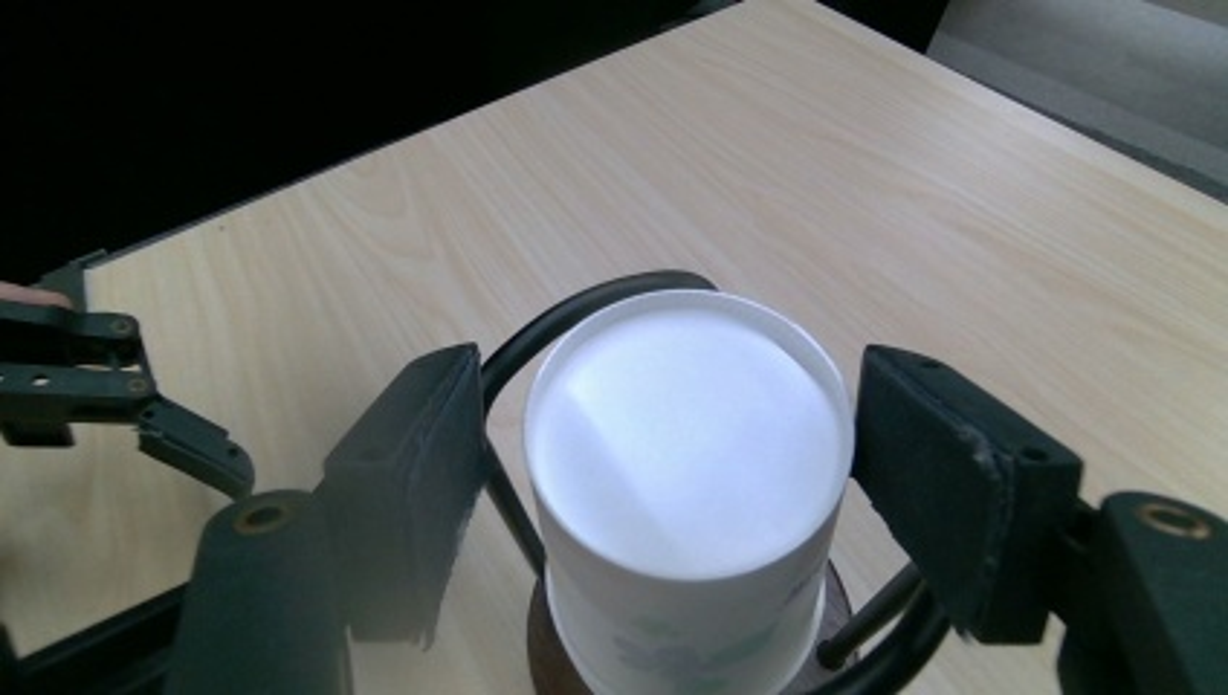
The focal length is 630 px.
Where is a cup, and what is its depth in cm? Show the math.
Location: (687, 418)
Endpoints: (537, 492), (841, 492)
Size in the image = 841 - 537 = 304 px
Physical size: about 3.9 cm
Distance = focal length * physical size / size in the image = 630 * 3.9 / 304 = 8.1 cm
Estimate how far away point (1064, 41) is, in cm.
152.5
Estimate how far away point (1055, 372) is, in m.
0.262
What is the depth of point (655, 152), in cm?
37.4
